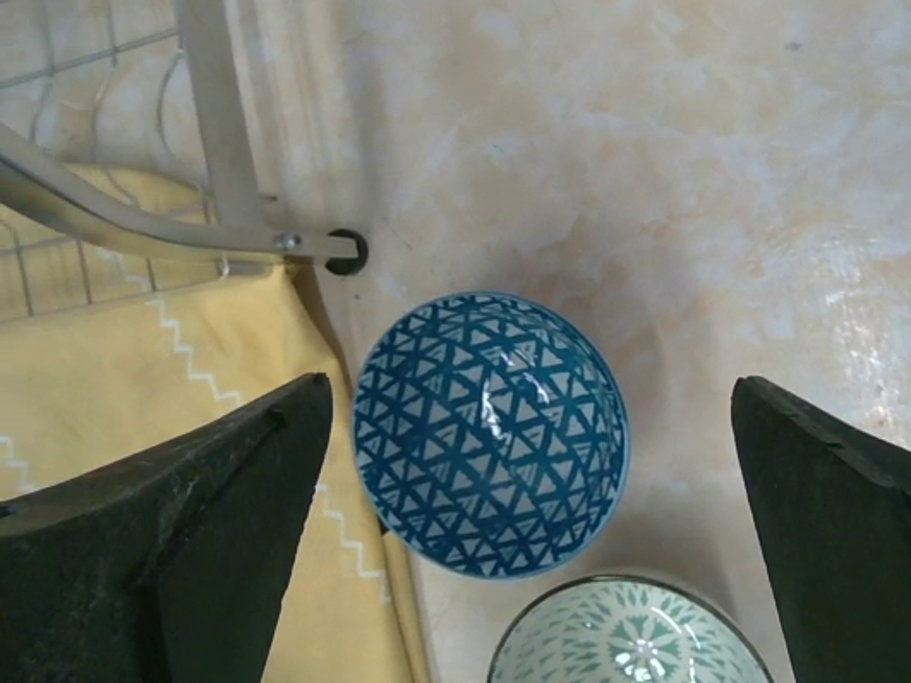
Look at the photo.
Swinging the camera left or right would put the grey-green bowl at (627,639) farther from the centre of view. Which is it? Answer: Left.
If you had to point to where the grey-green bowl at (627,639) is, would you point right or left of centre? Answer: Right.
